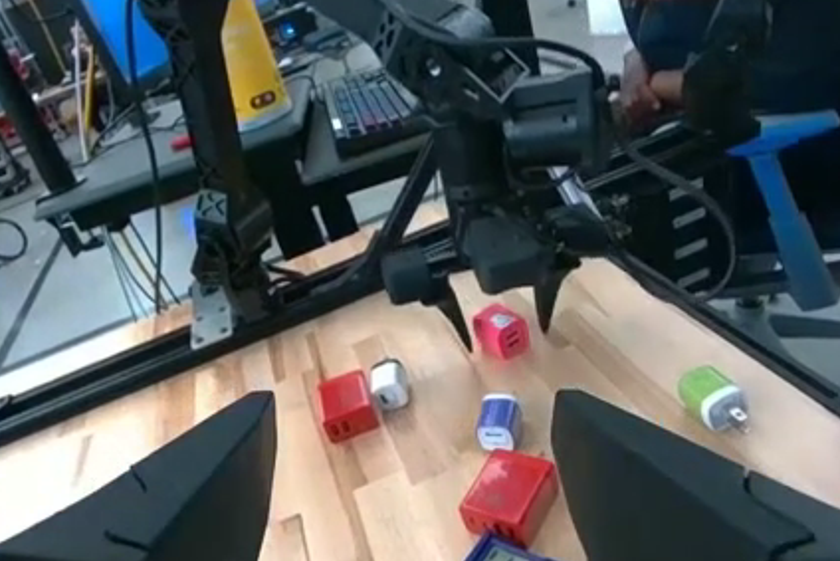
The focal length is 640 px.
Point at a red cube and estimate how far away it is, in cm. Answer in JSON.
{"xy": [502, 332], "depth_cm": 56.3}
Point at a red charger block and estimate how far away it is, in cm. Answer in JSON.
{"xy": [506, 504], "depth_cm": 41.0}
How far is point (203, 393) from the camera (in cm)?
69.0
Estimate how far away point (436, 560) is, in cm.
42.3
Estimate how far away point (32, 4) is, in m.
4.472
